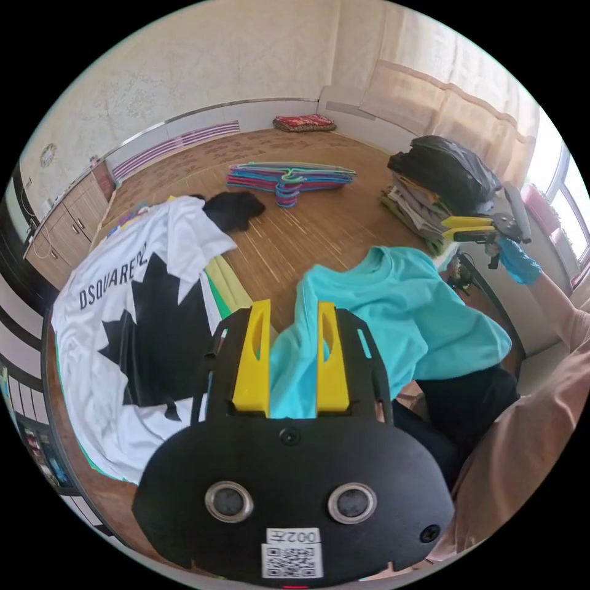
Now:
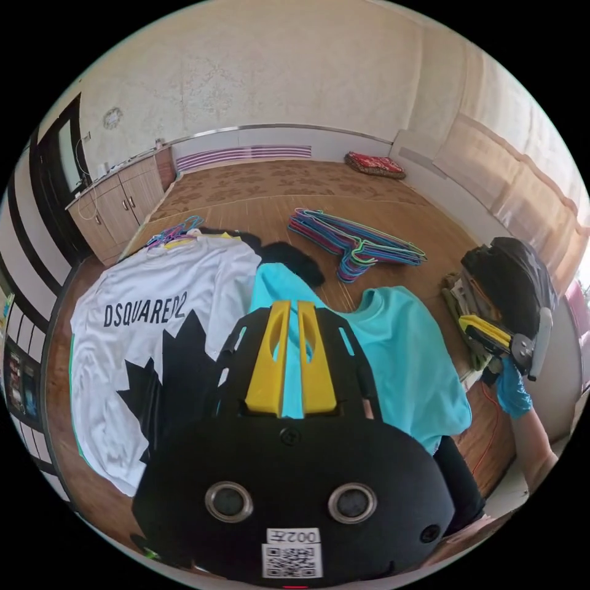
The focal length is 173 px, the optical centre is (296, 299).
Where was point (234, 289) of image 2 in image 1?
[185, 222]
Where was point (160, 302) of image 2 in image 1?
[125, 266]
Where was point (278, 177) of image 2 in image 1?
[211, 153]
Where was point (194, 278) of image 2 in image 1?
[150, 230]
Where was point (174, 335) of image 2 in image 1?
[141, 280]
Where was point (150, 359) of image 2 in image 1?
[124, 310]
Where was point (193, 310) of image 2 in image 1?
[153, 252]
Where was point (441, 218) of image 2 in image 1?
[376, 153]
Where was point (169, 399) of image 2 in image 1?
[143, 332]
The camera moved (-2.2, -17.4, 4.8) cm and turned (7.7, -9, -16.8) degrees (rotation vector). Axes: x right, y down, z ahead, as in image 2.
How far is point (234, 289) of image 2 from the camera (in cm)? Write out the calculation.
In image 1: (185, 222)
Lens distortion: too large to triangulate
Estimated depth ≈ 35.6 cm
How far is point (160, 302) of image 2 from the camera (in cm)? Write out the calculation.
In image 1: (125, 266)
Lens distortion: too large to triangulate
Estimated depth ≈ 36.8 cm
